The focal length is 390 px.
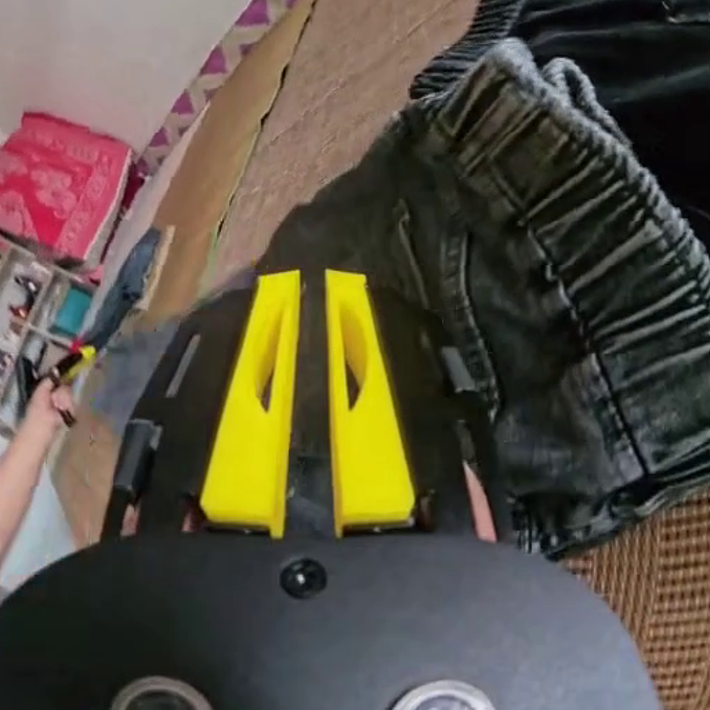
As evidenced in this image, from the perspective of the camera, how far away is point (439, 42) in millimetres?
386

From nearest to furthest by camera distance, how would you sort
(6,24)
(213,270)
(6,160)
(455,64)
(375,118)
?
(455,64), (375,118), (213,270), (6,24), (6,160)

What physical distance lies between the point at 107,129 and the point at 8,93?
0.812 meters

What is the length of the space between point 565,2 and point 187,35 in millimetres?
2050

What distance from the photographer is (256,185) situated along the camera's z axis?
2.094 feet

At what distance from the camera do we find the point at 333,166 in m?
0.464

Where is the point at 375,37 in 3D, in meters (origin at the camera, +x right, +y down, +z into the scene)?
(0.048, -0.539, 0.532)

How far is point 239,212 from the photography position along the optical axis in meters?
0.641

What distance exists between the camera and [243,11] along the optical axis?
1275mm

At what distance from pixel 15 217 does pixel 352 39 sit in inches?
94.84

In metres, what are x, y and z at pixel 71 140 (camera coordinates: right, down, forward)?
(-1.894, -1.354, 1.895)

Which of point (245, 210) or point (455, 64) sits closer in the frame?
point (455, 64)

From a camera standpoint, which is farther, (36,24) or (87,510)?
(36,24)

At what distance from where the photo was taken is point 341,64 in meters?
0.582

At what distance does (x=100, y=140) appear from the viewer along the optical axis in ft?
6.563

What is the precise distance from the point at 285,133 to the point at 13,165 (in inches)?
95.39

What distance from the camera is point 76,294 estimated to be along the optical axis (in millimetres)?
2231

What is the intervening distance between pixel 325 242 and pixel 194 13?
6.189ft

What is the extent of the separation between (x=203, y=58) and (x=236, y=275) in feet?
5.892

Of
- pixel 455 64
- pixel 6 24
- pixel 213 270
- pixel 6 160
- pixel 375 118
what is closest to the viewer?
pixel 455 64

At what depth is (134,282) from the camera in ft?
2.710

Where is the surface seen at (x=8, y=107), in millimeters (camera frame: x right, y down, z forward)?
(-2400, -1595, 1643)

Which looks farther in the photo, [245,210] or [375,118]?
[245,210]
